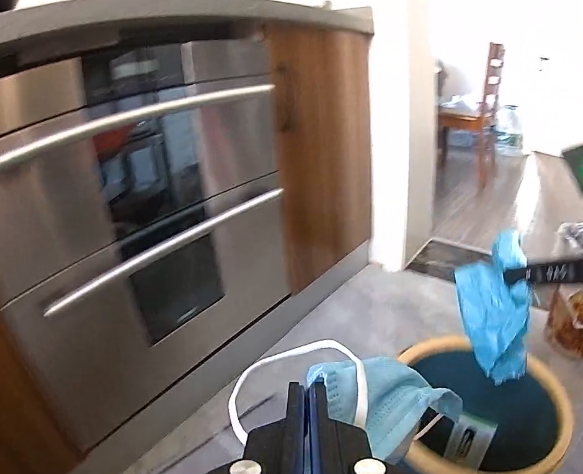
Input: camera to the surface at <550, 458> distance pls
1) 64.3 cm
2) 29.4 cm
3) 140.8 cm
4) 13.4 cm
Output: 2
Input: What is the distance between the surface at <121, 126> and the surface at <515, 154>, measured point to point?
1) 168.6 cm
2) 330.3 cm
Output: 2
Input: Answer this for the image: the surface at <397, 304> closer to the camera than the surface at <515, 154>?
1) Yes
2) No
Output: 1
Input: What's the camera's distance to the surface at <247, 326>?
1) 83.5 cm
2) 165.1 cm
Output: 1
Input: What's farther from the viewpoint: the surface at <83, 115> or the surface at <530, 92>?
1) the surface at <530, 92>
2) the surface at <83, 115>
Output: 1
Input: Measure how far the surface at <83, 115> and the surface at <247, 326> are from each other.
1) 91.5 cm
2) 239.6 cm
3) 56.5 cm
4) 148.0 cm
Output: 3
